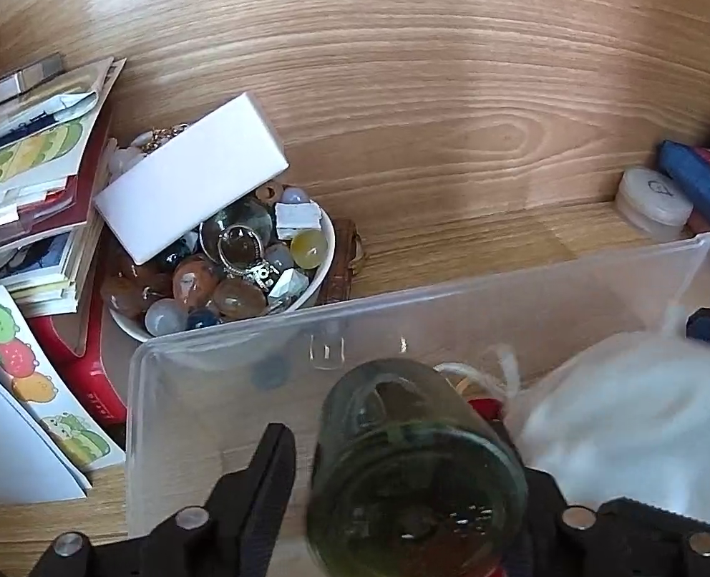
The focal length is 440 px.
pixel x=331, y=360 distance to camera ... 15.5 cm.
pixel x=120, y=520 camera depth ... 15.6 cm.
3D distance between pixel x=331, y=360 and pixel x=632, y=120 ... 29.6 cm.
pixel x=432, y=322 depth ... 15.2 cm.
